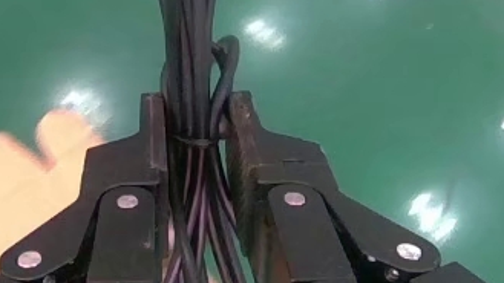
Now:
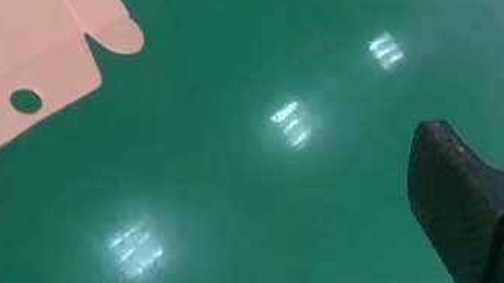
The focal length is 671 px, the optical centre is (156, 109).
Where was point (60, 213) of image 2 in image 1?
out of view
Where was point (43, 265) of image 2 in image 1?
out of view
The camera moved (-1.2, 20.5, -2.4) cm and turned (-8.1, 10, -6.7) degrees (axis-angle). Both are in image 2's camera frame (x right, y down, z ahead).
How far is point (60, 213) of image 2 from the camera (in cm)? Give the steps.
Match in image 1: out of view, so can't triangulate
Estimated depth ≈ 52.8 cm
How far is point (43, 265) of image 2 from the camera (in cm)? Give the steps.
Match in image 1: out of view, so can't triangulate
Estimated depth ≈ 50.2 cm
